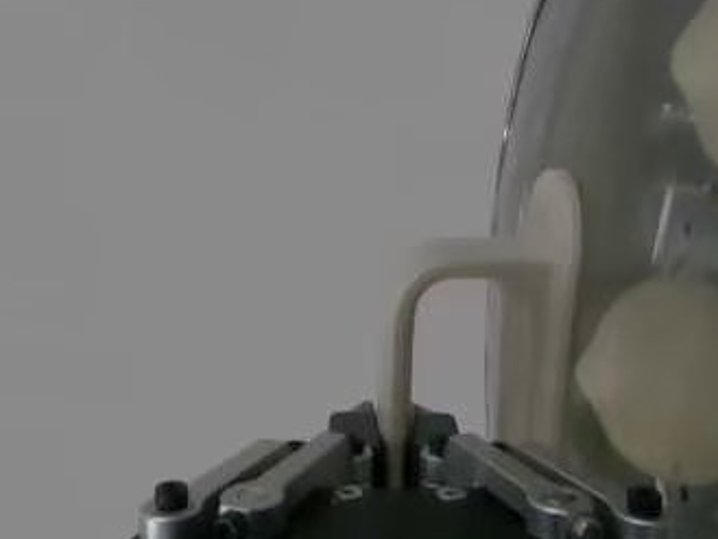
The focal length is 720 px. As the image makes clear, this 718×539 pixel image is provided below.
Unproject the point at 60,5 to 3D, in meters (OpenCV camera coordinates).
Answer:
(-0.194, -0.171, 0.455)

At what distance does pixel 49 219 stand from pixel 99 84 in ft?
0.322

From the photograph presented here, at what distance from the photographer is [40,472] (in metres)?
0.524

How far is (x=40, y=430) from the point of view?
1.698 ft

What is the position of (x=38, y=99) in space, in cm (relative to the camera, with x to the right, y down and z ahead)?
(-21.2, -11.2, 46.7)

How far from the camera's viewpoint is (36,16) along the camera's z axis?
1.493 ft

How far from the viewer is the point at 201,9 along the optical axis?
0.464 meters

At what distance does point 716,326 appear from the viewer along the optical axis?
0.268 meters

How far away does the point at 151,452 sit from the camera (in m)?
0.530

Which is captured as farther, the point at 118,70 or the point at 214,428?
the point at 214,428

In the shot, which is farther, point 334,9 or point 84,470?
point 84,470

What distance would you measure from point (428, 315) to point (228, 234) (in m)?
0.156

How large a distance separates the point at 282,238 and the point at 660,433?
0.987 feet

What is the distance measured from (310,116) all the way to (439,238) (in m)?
0.125

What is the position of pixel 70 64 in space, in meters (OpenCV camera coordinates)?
(-0.190, -0.135, 0.464)

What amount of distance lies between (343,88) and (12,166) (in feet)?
0.753

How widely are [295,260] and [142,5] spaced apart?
0.649 ft

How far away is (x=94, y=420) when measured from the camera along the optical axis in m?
0.520

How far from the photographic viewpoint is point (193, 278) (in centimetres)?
50.4

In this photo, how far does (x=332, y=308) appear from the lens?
20.46 inches
